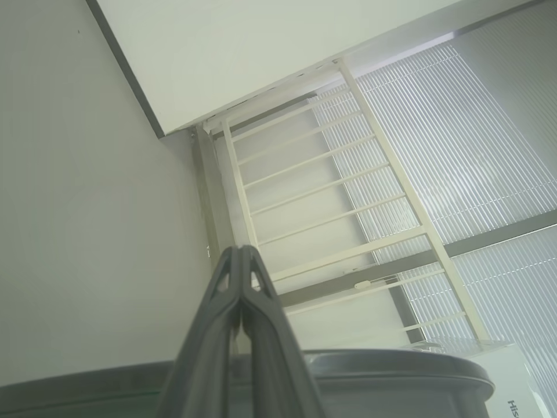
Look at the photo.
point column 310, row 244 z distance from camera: 143.5 cm
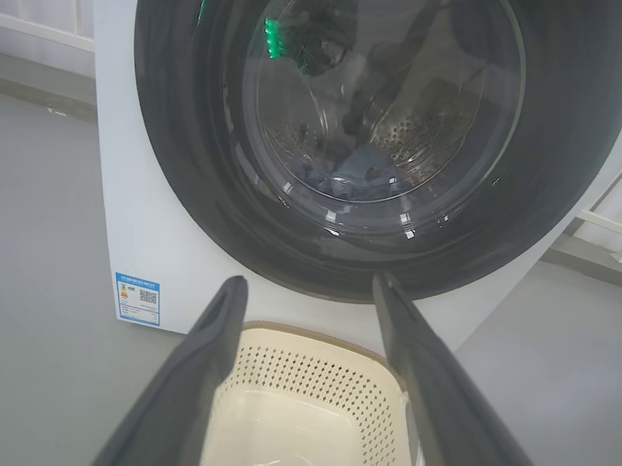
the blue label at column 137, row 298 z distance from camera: 51.8 cm
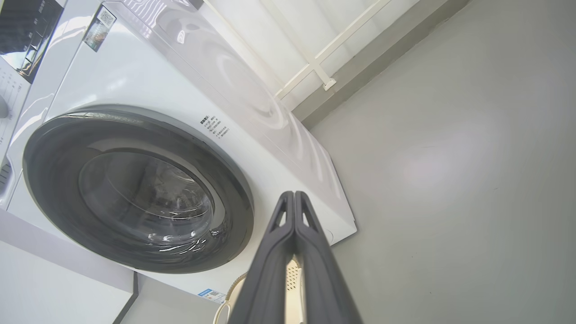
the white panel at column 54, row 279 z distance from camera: 139.7 cm
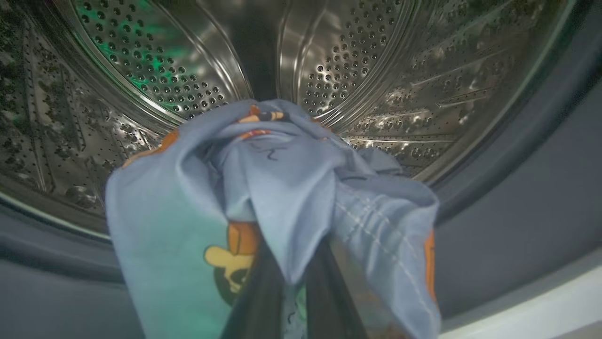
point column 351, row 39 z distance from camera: 34.0 cm
